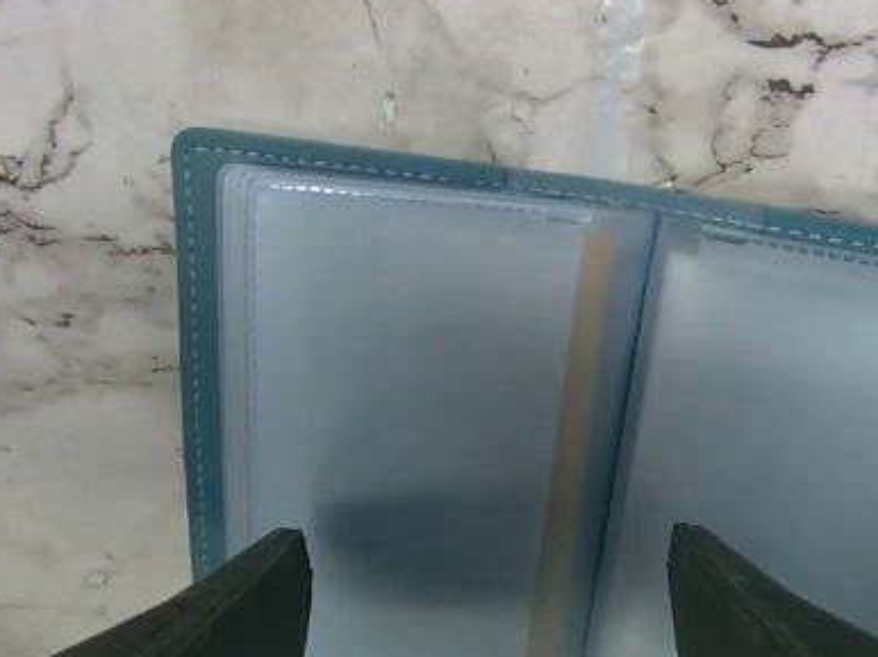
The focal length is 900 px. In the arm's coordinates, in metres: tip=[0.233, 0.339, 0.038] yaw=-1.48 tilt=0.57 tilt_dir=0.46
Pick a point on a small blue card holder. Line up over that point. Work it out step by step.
Small blue card holder: at (474, 371)
Spot straight below the gripper: (497, 530)
Offset right in the picture ≈ -0.002 m
Offset up in the picture ≈ 0.029 m
Picture right, in the arm's axes = (cos(yaw), sin(yaw)) = (cos(-1.48), sin(-1.48)) = (0.091, -0.996)
Picture up, in the arm's axes = (-sin(yaw), cos(yaw)) = (0.996, 0.091)
Move = offset right × picture right + offset up × picture up = -0.002 × (0.091, -0.996) + 0.029 × (0.996, 0.091) = (0.029, 0.005) m
Goal = tip + move = (0.233, 0.339) + (0.029, 0.005) = (0.262, 0.344) m
Distance to move = √(0.029² + 0.005²) = 0.029 m
Lined up before the move (within 0.02 m)? 0.029 ≥ 0.02, so no
